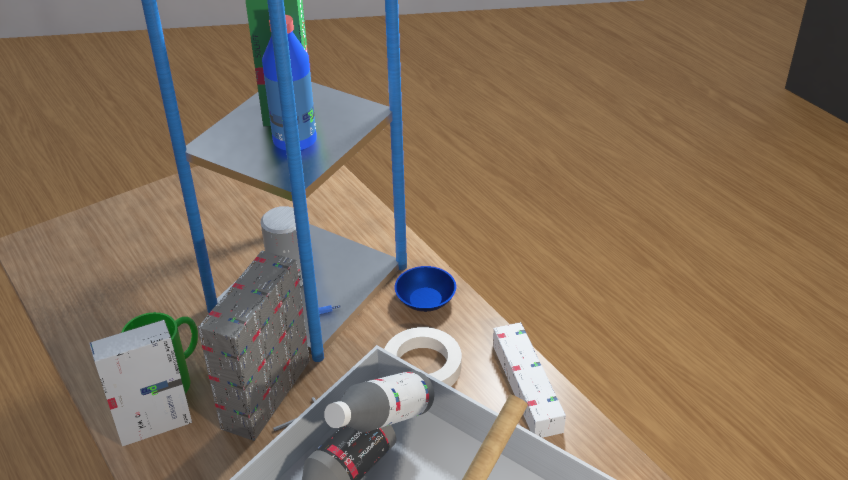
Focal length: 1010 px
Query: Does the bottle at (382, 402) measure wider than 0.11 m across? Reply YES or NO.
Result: NO
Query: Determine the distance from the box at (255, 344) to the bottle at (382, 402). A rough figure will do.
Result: Best guess: 0.2 m.
